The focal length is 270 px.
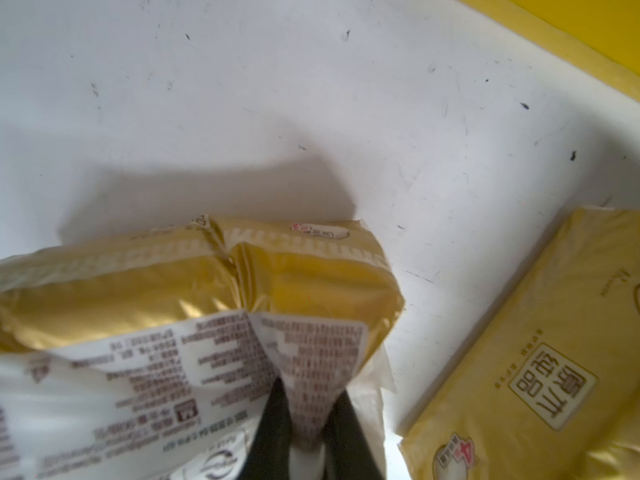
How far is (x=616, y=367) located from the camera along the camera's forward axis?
0.098 meters

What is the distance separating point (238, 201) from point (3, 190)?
0.352ft

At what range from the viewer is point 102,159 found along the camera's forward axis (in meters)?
0.118

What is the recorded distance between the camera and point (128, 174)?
12.0 cm

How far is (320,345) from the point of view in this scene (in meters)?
0.076

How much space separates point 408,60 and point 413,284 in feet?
0.325

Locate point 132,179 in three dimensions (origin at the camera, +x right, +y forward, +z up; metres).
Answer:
(-0.087, 0.121, 0.026)

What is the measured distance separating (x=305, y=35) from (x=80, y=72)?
0.322 feet

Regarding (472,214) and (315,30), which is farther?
(472,214)

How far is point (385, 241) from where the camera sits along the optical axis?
0.136m

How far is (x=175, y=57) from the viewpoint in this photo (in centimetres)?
11.2

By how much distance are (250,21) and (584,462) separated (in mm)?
194

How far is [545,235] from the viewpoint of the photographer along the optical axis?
14.3 centimetres

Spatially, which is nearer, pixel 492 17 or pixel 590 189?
pixel 492 17

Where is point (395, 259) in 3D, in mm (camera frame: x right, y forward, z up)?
(38, 138, -9)

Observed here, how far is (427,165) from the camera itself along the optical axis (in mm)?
129

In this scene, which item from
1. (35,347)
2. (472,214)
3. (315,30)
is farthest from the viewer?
(472,214)
